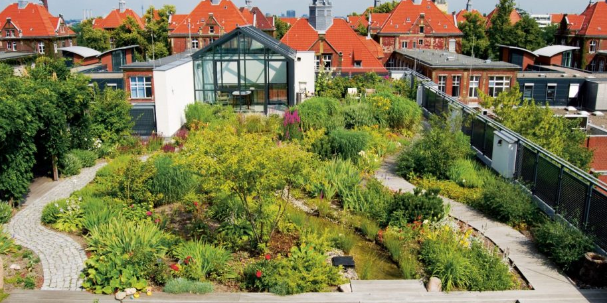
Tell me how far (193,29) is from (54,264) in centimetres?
5008

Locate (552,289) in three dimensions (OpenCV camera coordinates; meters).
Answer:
(4.38, 2.43, 9.08)

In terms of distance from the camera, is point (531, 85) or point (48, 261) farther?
point (531, 85)

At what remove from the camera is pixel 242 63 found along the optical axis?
23.9 meters

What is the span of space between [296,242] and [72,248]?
4688 mm

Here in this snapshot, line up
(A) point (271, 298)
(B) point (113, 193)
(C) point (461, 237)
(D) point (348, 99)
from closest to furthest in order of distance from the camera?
1. (A) point (271, 298)
2. (C) point (461, 237)
3. (B) point (113, 193)
4. (D) point (348, 99)

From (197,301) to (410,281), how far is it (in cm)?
383

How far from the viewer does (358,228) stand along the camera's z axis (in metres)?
12.0

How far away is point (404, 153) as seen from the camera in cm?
1583

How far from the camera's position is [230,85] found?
24.3m

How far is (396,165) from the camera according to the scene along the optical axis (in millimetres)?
16301

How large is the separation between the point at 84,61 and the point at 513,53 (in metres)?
37.6

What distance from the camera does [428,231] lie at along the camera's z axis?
10.9 metres

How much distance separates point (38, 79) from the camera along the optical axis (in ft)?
54.6

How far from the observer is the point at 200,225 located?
11.2 metres

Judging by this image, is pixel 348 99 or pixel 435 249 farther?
pixel 348 99

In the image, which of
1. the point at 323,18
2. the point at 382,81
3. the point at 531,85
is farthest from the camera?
the point at 323,18

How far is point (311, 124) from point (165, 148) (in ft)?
17.2

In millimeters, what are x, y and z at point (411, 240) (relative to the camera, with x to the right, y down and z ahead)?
(2308, 1903, 11048)

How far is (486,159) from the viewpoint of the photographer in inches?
634

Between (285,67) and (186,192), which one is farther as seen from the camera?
(285,67)

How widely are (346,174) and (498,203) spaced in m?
3.98

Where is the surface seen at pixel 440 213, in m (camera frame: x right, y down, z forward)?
(3.04, 1.37, 11.44)
